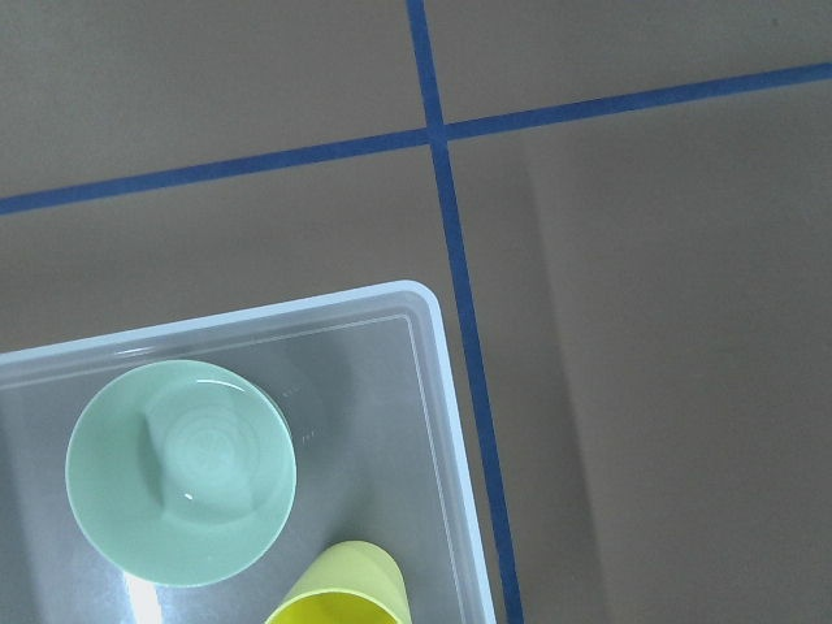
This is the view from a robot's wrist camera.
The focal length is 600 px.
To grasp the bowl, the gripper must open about 0.119 m.
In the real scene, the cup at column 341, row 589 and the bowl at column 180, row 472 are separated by 0.131 m, point to point.
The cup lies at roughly 0.281 m from the camera.
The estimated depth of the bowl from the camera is 0.353 m.
